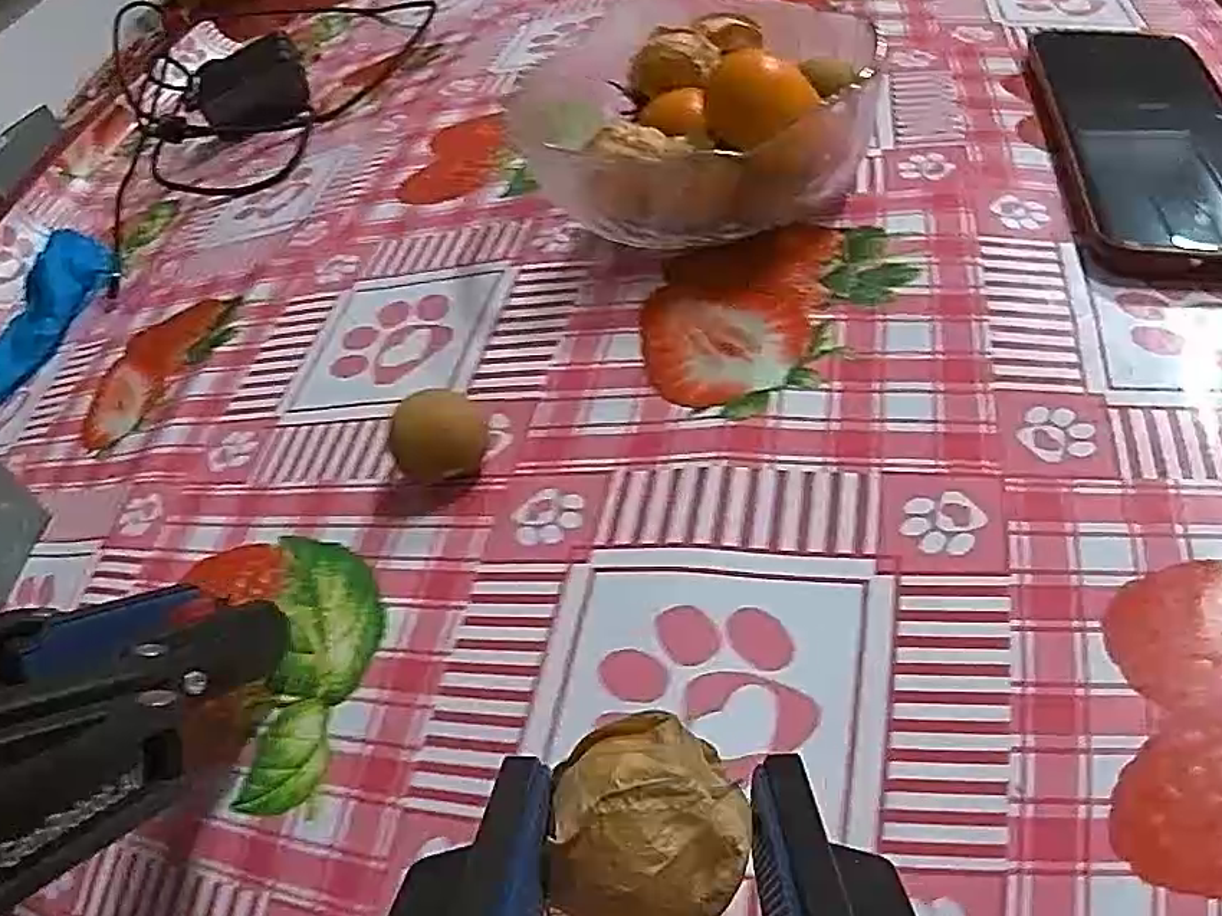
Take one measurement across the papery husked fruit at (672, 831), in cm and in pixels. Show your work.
Physical span ≈ 2.4 cm
Edges: (552, 825), (752, 835)
Span in pixels = sqrt((752 - 552)^2 + (835 - 825)^2) = 200 px
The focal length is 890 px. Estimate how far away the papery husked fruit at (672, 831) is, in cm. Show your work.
Depth = focal length * physical span / span in pixels = 890 * 2.4 / 200 = 10.7 cm
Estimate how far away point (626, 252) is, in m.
0.280
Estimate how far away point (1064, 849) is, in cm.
14.7
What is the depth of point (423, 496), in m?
0.238
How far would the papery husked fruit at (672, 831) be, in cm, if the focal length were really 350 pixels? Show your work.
Depth = focal length * physical span / span in pixels = 350 * 2.4 / 200 = 4.2 cm
